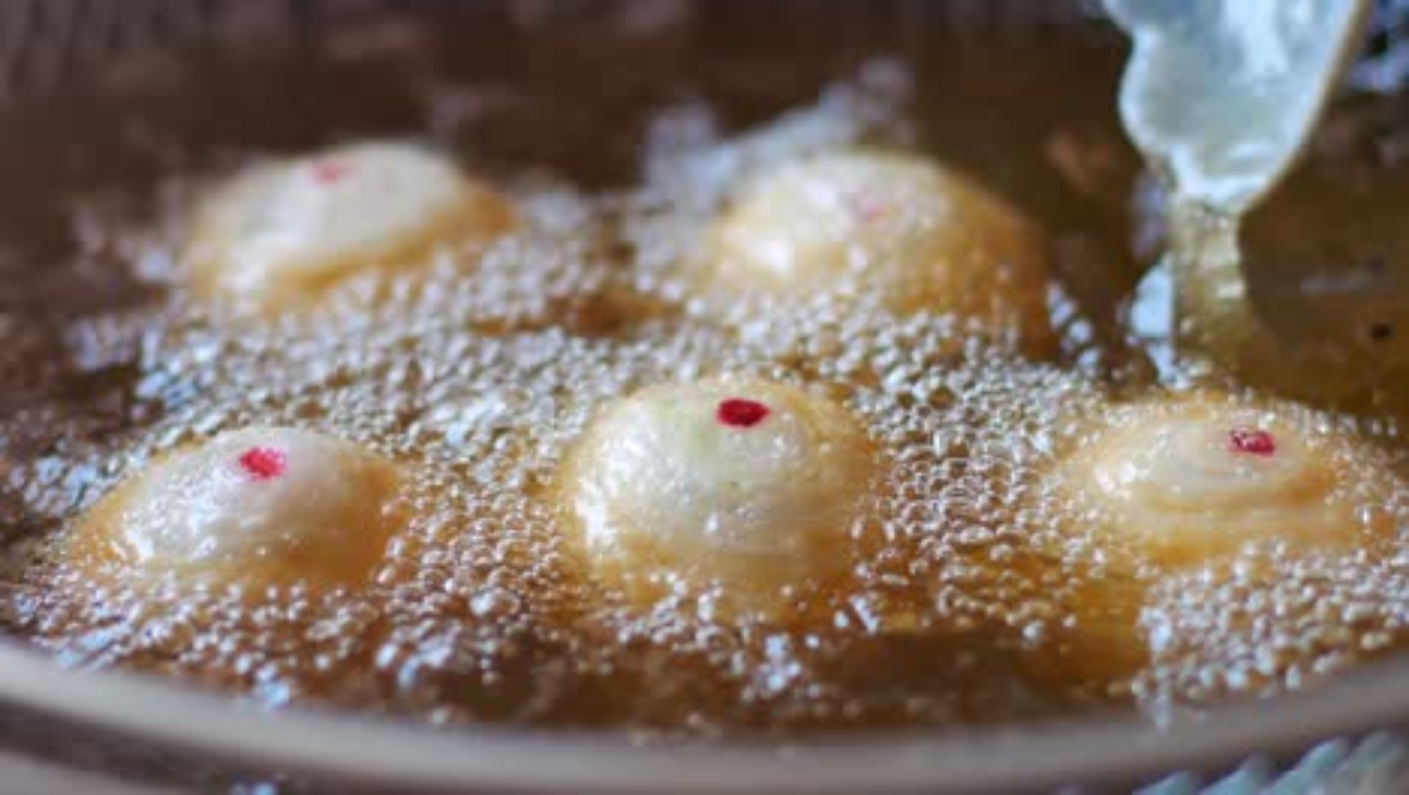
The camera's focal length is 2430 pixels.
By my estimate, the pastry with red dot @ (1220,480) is 0.43 m from the camera.
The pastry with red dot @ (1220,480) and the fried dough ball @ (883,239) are 0.10 m apart.
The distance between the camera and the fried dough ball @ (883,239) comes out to 0.50 m.
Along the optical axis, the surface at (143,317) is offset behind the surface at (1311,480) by 0.07 m.
